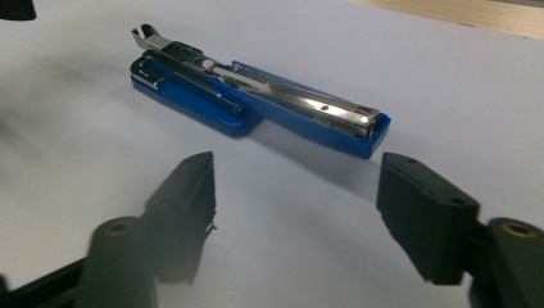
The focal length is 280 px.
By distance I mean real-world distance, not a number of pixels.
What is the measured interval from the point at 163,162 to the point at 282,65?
12.6 cm

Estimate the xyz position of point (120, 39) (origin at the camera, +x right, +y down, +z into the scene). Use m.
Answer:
(-0.165, -0.126, 0.302)

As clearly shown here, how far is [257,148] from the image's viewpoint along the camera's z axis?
18.3 centimetres

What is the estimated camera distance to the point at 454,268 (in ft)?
0.231

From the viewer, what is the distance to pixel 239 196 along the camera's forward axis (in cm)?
16.2

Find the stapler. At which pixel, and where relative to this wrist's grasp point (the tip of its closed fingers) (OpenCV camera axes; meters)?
(257, 102), offset (-0.017, -0.040, 0.055)

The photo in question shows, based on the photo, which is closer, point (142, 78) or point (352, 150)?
point (352, 150)

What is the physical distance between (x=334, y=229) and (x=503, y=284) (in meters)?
0.092

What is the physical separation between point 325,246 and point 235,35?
22.4 centimetres

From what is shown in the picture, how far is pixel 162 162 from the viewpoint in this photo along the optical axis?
18.5cm

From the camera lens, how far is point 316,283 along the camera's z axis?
0.128m

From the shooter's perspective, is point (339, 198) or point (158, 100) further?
point (158, 100)

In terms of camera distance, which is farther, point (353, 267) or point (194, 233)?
point (353, 267)

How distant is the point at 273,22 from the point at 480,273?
27.7 cm

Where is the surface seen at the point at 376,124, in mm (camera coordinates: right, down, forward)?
(53, -15, 138)

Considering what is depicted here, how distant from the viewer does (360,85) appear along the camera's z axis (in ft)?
0.685

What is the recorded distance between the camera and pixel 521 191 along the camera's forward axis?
143mm

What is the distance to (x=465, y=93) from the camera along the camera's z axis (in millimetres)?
191
